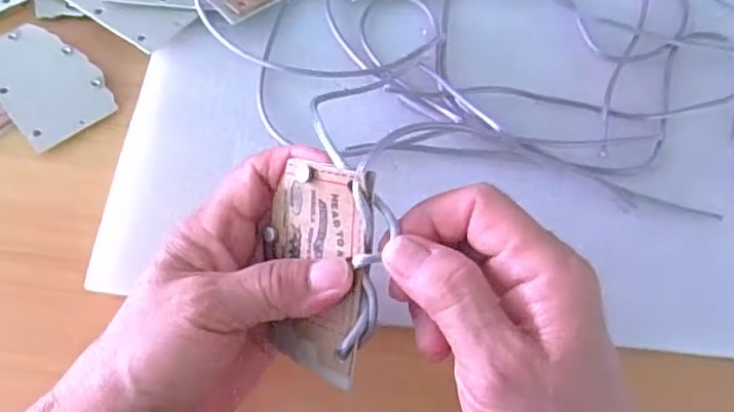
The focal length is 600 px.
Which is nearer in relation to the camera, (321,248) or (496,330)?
(496,330)

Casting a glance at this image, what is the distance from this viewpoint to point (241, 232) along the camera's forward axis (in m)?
0.246

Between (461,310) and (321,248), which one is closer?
(461,310)

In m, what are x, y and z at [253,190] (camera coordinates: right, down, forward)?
(-0.047, -0.007, 0.246)

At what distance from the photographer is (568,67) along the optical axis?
37.8 centimetres

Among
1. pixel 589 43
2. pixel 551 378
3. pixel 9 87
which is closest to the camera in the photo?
pixel 551 378

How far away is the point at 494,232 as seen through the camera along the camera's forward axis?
0.709 ft

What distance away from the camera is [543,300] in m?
0.203

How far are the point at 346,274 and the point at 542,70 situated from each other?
0.217 metres

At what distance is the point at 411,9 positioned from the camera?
0.383 meters

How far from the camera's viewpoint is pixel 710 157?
35.9 centimetres

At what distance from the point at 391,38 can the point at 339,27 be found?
0.033 m

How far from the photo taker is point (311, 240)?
0.241 m

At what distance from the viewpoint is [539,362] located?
197mm

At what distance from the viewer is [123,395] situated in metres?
0.212

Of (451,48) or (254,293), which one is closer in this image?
(254,293)

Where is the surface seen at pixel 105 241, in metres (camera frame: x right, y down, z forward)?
(-0.129, 0.017, 0.289)

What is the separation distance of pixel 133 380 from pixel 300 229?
84 mm

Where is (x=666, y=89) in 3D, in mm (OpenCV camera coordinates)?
(180, -71, 377)

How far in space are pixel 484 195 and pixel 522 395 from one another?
0.068 m

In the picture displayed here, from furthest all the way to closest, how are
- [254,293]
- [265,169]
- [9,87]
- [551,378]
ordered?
[9,87] > [265,169] > [254,293] > [551,378]

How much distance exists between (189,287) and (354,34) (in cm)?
21.1

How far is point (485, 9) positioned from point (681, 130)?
0.138 metres
